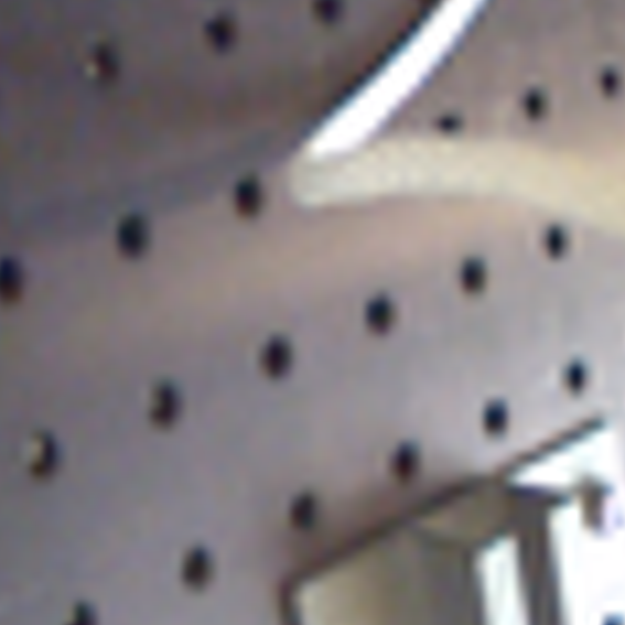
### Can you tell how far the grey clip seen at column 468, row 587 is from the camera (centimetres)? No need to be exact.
It's roughly 22cm from the lens.

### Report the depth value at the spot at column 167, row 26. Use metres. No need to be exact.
0.21m from the camera.

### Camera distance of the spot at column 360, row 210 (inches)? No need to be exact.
It's roughly 9in from the lens.

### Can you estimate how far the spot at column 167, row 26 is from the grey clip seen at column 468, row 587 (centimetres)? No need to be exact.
roughly 10cm

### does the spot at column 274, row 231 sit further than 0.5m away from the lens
no

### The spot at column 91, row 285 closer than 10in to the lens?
yes

